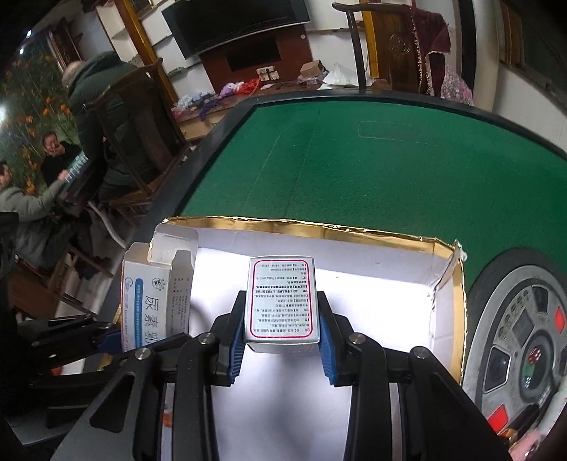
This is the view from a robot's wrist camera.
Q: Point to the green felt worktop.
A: (372, 170)
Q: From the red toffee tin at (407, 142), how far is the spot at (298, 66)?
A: I don't see any red toffee tin in this image.
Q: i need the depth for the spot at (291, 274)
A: Maybe 10.9 cm.
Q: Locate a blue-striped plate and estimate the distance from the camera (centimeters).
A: I can't see the blue-striped plate here.
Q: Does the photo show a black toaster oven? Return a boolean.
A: False
